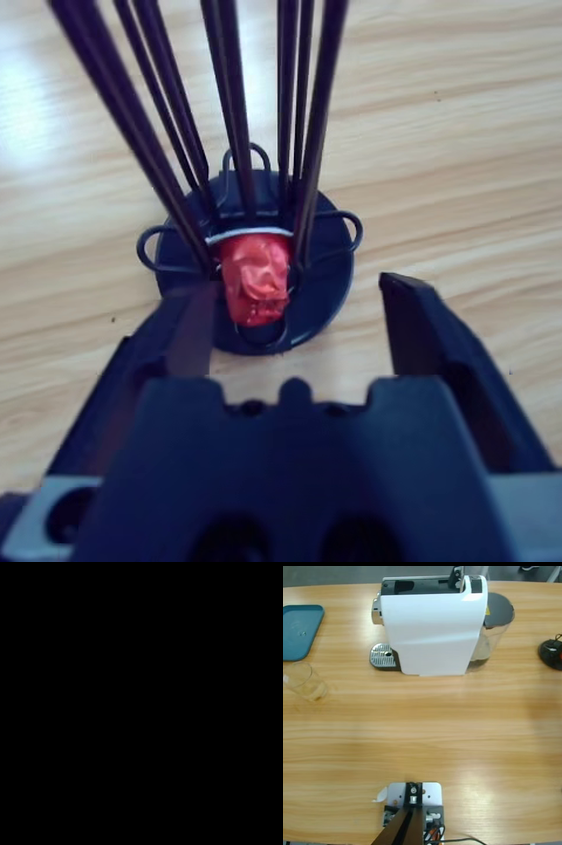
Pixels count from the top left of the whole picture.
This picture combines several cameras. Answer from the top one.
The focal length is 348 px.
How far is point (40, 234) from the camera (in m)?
0.196
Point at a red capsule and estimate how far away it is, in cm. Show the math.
Position in the image: (258, 280)
Edges: (224, 285), (288, 271)
Span in pixels = sqrt((288 - 224)^2 + (285 - 271)^2) = 66 px
Real span ≈ 2.4 cm
Distance from the camera = focal length * real span / span in pixels = 348 * 2.4 / 66 = 12.7 cm
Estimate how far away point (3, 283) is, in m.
0.188
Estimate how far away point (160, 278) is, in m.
0.187
